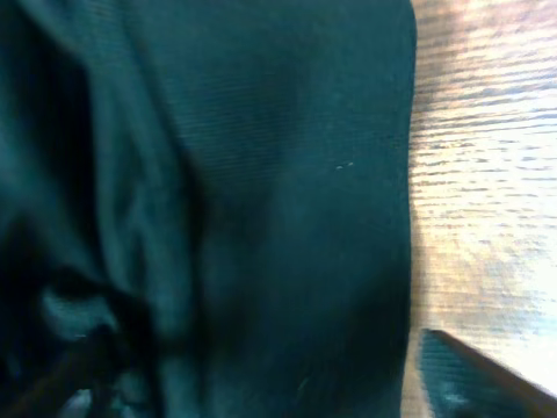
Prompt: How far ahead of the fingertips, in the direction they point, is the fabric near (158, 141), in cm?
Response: 4.1 centimeters

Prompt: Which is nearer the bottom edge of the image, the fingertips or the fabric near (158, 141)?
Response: The fingertips

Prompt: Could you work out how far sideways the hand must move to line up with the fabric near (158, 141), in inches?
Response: Left by 1.4 inches

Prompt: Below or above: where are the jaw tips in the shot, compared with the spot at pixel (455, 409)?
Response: Above

